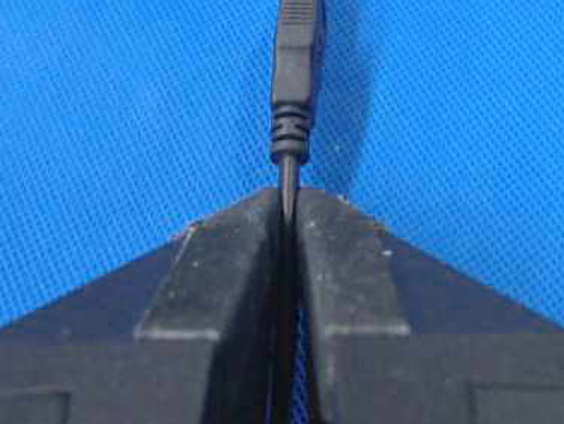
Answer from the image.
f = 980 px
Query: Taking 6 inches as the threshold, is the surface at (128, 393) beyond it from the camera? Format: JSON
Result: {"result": false}
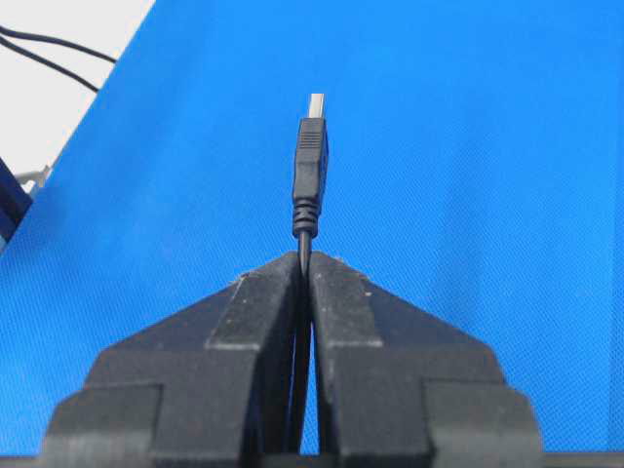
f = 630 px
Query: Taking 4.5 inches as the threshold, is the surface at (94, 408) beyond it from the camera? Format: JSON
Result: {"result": false}
